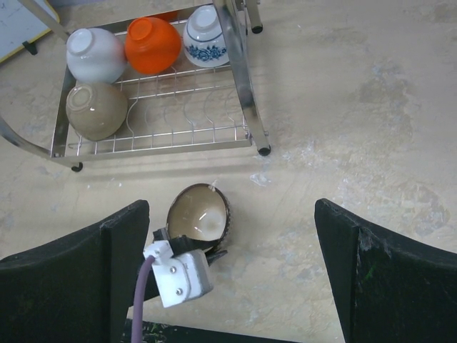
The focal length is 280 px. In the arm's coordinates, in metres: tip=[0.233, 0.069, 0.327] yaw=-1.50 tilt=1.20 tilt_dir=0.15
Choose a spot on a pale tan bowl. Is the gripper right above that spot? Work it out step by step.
Pale tan bowl: at (96, 108)
Spot straight below the gripper: (276, 242)
Offset right in the picture: about -0.289 m
Offset up in the picture: about 0.223 m
Picture right, in the arm's axes = (cos(yaw), sin(yaw)) = (cos(-1.50), sin(-1.50)) = (0.071, -0.997)
Picture up, in the arm's axes = (-sin(yaw), cos(yaw)) = (0.997, 0.071)
Move = offset right * picture right + offset up * picture up = -0.289 * (0.071, -0.997) + 0.223 * (0.997, 0.071) = (0.202, 0.304) m
Goal = tip + move = (0.233, 0.069) + (0.202, 0.304) = (0.435, 0.373) m
Length of the move = sqrt(0.202^2 + 0.304^2) = 0.365 m
Lined up (within 0.02 m)? 0.365 >= 0.02, so no
